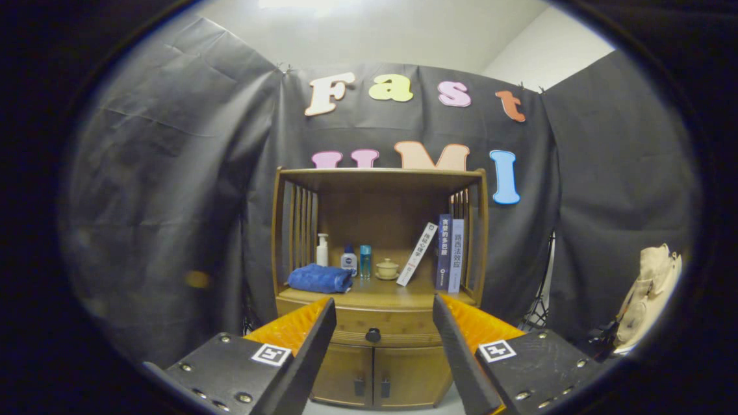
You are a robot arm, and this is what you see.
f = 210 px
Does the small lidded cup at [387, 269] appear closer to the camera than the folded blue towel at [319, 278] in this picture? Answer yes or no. no
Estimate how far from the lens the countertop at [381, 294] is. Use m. 0.563 m
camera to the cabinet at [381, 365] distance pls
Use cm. 41.9 cm
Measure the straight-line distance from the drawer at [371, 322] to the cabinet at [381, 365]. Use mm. 173 mm
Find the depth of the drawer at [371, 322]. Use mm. 448 mm
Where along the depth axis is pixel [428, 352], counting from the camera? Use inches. 16.2 in
